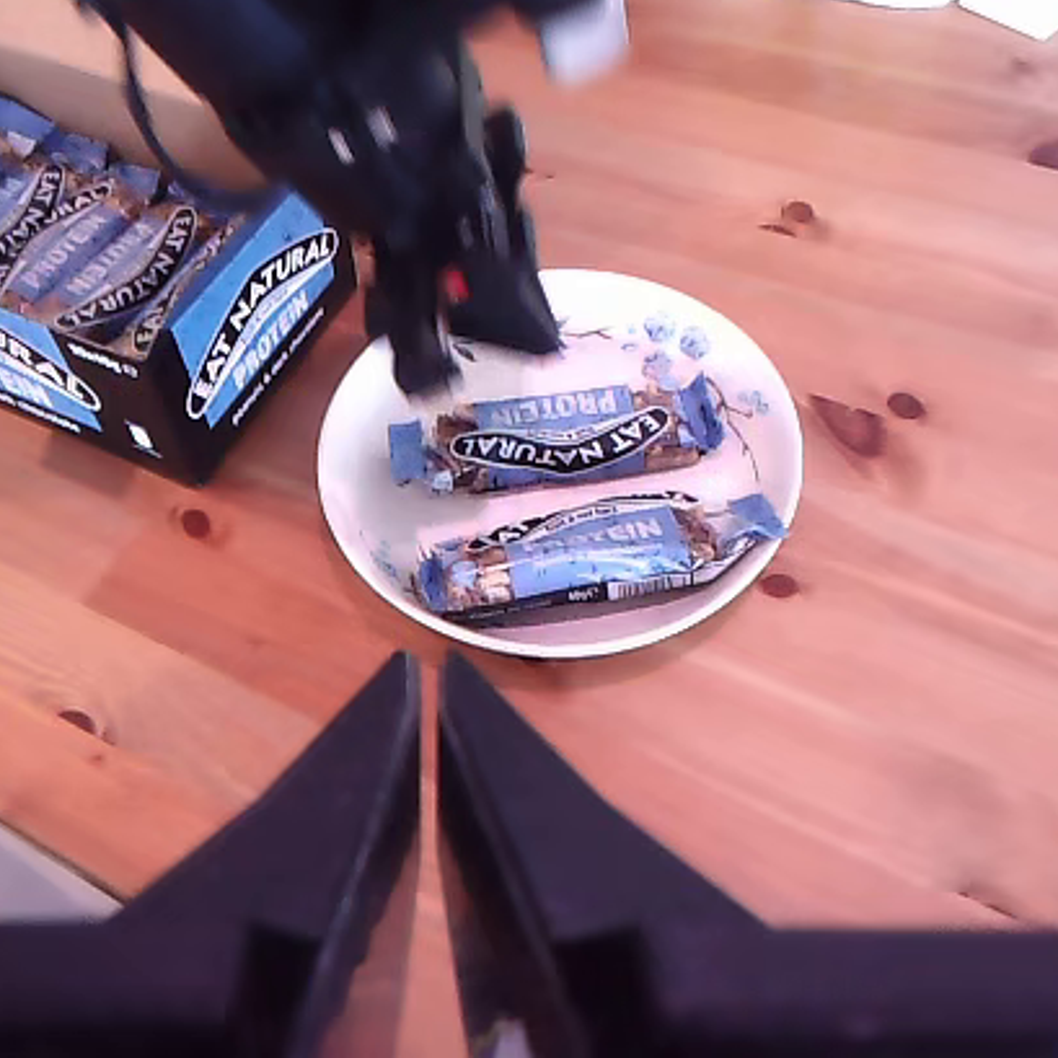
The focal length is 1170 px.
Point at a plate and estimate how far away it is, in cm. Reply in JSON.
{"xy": [616, 319], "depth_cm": 53.1}
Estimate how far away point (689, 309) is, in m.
0.512
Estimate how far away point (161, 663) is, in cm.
47.4
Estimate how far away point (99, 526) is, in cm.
52.1
